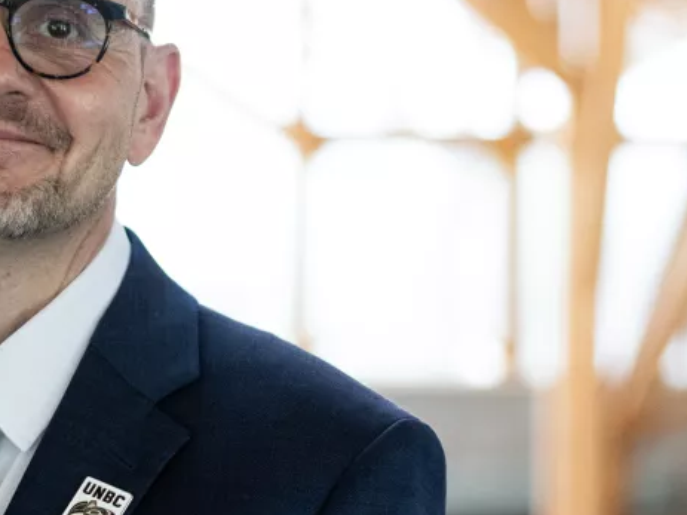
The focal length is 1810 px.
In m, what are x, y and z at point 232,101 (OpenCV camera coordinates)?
(-0.82, -1.15, 13.35)

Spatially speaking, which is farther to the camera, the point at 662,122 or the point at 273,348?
the point at 662,122

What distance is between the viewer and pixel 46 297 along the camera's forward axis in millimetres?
1904

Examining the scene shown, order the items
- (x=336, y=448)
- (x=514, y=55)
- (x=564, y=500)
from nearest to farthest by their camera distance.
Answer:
(x=336, y=448), (x=564, y=500), (x=514, y=55)

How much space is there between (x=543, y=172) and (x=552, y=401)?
13.2 ft

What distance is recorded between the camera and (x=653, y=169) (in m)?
14.4

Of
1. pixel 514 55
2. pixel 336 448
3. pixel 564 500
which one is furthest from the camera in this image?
pixel 514 55

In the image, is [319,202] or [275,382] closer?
[275,382]

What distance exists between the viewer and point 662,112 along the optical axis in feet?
46.6

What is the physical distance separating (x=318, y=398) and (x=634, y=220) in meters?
13.0

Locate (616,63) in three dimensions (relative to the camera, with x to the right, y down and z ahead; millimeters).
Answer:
(1398, -998, 9375)

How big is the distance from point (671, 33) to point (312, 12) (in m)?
2.72

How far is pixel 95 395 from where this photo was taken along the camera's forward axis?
183 centimetres

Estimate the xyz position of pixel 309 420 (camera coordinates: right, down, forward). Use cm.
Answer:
(-3, 16, 179)

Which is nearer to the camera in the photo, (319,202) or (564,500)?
(564,500)

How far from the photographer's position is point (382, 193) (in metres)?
14.2

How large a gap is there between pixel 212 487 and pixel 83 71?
1.42 ft

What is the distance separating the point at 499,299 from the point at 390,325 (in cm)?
94

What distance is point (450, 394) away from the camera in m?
14.6

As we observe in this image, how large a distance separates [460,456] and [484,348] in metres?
0.91

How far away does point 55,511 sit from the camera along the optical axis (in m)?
1.75

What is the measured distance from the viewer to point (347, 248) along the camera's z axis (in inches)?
562

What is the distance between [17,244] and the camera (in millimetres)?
1828
